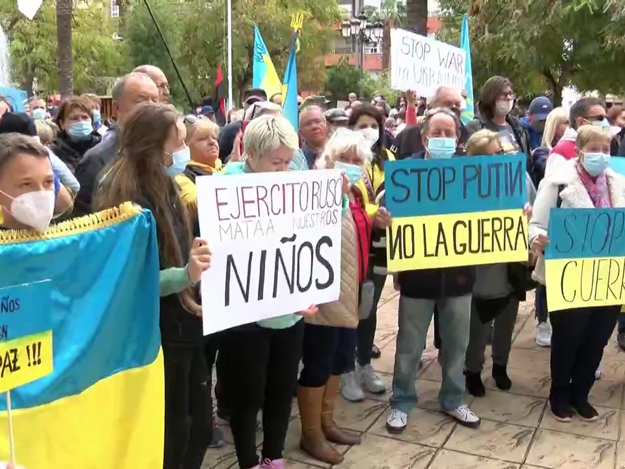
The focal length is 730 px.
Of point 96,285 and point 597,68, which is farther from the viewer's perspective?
point 597,68

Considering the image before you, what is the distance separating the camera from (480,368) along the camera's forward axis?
5074 millimetres

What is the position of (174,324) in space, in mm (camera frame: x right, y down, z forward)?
(-576, 378, 3093)

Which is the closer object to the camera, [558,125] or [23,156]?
[23,156]

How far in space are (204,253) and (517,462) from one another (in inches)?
91.9

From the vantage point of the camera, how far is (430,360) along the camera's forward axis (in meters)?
5.76

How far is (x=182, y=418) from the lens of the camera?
3.12 metres

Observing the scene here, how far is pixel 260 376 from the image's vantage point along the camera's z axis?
3.48 m

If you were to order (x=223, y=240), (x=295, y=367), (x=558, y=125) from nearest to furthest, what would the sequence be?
(x=223, y=240), (x=295, y=367), (x=558, y=125)

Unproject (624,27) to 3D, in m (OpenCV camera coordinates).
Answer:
(6.91, -4.60, 15.85)

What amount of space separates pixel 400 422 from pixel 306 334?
988mm

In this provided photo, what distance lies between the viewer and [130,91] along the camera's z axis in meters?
3.93

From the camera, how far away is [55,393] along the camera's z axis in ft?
8.45

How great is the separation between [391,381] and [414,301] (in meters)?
1.18

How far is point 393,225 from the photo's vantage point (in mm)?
4223

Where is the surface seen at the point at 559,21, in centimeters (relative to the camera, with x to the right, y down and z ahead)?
(605, -521, 1757)

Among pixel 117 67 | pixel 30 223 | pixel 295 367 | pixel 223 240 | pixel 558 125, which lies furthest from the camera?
pixel 117 67

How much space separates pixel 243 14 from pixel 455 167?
33.3 m

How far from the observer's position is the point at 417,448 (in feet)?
14.0

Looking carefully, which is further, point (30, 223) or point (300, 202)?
point (300, 202)

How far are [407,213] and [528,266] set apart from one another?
114 cm

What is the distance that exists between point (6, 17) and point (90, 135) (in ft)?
93.0

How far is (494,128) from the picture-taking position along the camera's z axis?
219 inches
